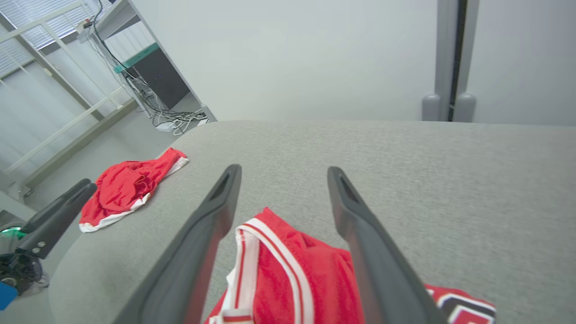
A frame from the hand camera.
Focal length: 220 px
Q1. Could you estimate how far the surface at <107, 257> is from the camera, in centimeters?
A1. 35.0 centimeters

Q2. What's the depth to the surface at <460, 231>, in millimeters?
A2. 188 millimeters

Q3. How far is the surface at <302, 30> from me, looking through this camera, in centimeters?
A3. 56.7 centimeters

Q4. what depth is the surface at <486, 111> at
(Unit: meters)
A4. 0.485 meters

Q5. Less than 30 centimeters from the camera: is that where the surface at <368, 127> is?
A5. nope

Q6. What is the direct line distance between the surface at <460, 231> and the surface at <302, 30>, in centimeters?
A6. 56.2 centimeters

